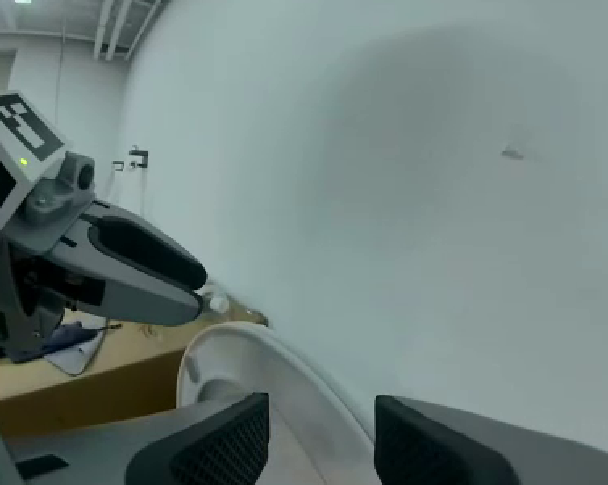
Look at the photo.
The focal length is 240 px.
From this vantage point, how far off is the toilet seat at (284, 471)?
17.0 cm
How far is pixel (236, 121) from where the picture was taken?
64.5 cm
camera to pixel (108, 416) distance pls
30.7 cm
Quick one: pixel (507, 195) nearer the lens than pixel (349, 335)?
Yes
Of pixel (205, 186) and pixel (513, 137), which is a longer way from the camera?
Pixel (205, 186)
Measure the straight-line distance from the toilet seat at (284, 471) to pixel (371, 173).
39.9 cm
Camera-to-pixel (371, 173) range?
36.9 cm
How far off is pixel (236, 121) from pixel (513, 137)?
63.1 cm
